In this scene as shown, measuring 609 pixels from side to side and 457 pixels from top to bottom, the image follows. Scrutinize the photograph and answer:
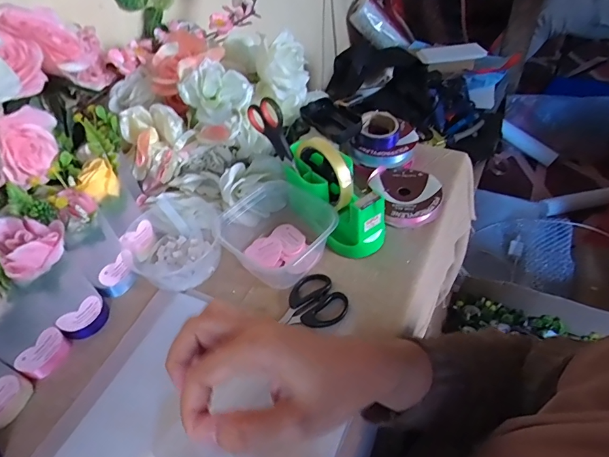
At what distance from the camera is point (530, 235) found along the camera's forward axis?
3.319 feet

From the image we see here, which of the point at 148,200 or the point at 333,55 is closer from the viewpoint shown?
the point at 148,200

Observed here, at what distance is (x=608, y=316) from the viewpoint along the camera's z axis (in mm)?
775

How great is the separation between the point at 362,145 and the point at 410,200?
0.364 feet

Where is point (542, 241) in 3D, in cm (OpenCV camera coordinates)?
(59.2, 3.2, 100.2)

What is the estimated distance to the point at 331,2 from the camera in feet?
3.864

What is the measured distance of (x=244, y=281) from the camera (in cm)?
48.0

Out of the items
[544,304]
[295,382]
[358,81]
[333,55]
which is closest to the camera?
[295,382]

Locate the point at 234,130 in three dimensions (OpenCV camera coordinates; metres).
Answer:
(-0.095, -0.133, 0.548)

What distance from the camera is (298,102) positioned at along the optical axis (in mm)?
611

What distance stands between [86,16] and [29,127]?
25.3 centimetres

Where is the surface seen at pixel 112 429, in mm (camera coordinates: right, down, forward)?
(-175, 183, 367)

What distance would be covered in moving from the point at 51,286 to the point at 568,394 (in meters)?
0.443

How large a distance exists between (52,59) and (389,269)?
42.8cm

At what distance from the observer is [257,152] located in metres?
0.585

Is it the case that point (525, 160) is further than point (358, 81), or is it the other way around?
point (525, 160)

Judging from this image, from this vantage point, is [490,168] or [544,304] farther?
[490,168]

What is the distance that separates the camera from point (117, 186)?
44.7cm

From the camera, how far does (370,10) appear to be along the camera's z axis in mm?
1306

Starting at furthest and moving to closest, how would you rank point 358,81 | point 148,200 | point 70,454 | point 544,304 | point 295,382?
point 358,81 → point 544,304 → point 148,200 → point 70,454 → point 295,382

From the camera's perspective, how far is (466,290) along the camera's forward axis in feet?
2.928

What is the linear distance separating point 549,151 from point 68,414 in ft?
4.841

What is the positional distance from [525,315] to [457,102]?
1.776 ft
